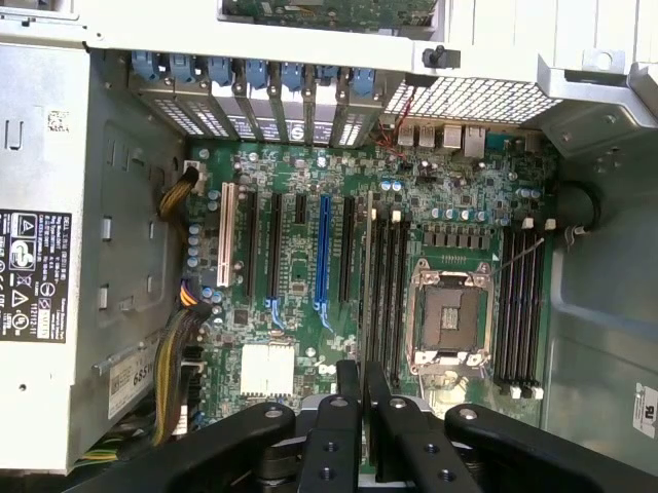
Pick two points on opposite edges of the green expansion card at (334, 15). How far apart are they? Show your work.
True size ≈ 15.5 cm
Opposite edges: (233, 15), (431, 15)
Size in pixels = 431 - 233 = 198 px
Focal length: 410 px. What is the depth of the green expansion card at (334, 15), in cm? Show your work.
Depth = focal length · true size / size in pixels = 410 · 15.5 / 198 = 32.1 cm
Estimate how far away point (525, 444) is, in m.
0.086
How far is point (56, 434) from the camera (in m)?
0.202
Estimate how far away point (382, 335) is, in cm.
35.3
